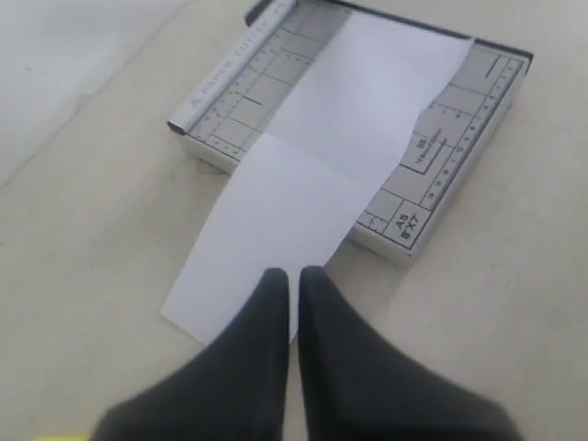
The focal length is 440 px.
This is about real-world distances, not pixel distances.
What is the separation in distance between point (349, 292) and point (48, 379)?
0.760ft

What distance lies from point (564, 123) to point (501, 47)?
0.076 m

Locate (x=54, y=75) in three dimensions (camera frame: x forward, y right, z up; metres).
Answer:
(0.424, -0.221, 0.118)

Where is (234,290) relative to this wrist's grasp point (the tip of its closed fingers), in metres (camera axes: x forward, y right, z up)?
(0.210, -0.039, -0.039)

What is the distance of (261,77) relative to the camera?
0.378 meters

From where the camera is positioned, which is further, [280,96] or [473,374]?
[280,96]

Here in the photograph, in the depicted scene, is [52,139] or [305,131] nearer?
[305,131]

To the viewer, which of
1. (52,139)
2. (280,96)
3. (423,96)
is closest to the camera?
(423,96)

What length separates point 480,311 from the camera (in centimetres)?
29.3

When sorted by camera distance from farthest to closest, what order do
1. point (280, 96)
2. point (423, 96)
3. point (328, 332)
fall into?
point (280, 96), point (423, 96), point (328, 332)

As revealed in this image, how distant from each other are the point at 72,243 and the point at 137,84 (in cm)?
17.8

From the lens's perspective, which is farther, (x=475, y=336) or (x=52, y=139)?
(x=52, y=139)

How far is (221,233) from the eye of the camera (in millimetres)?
323

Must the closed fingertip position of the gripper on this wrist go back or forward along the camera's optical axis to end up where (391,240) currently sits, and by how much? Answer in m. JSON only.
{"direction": "forward", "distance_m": 0.168}

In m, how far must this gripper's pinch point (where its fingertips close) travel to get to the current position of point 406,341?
0.199

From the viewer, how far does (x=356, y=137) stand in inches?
13.05

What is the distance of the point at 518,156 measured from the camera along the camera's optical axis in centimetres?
33.9

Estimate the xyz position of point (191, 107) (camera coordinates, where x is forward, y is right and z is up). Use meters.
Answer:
(0.368, -0.080, 0.078)

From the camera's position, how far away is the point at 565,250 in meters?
0.300

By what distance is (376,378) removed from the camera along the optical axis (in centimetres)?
6.6

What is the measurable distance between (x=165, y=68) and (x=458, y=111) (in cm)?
29.5

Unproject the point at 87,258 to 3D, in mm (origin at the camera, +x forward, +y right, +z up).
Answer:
(372, -167, -48)

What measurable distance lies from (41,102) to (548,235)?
17.53 inches

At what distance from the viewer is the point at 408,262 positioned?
29.3cm

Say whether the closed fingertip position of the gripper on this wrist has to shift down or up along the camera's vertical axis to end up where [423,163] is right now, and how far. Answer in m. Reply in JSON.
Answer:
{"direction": "up", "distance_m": 0.055}

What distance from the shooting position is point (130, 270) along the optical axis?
35.9 centimetres

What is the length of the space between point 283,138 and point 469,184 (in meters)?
0.145
